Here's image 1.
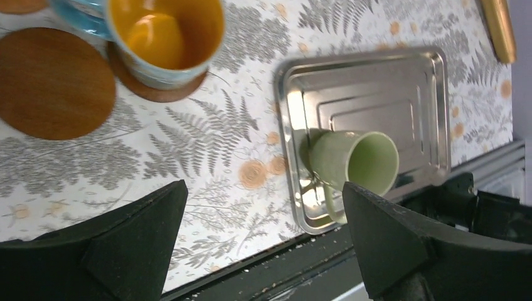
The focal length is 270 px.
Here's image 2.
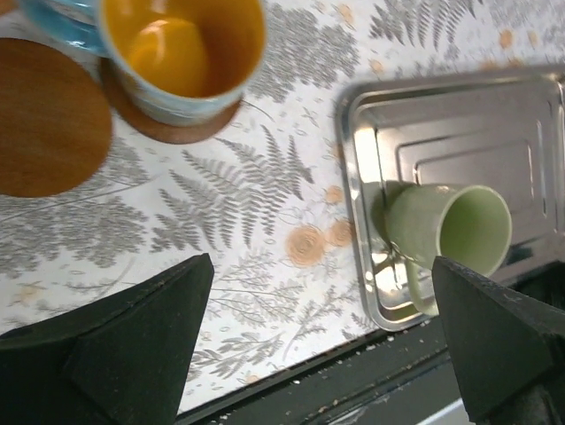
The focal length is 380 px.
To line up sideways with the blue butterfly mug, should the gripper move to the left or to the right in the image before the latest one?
Left.
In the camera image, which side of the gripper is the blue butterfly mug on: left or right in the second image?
Left.
